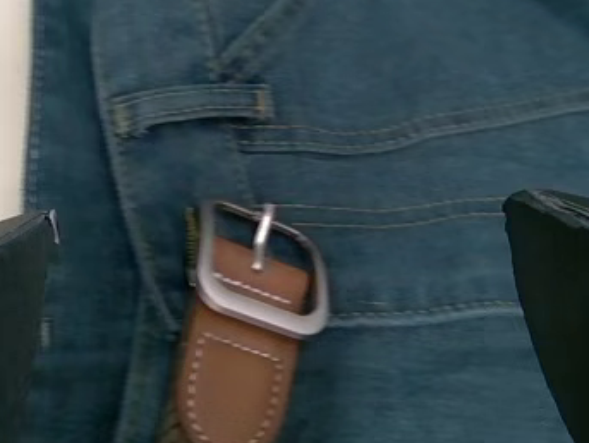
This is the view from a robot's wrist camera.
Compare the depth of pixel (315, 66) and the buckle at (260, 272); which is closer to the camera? the buckle at (260, 272)
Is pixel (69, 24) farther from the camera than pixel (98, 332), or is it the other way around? pixel (69, 24)
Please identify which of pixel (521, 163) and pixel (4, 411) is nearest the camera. pixel (4, 411)
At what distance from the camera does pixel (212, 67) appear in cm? approx. 24.8 centimeters
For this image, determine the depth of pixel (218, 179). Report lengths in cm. approx. 23.0 centimeters
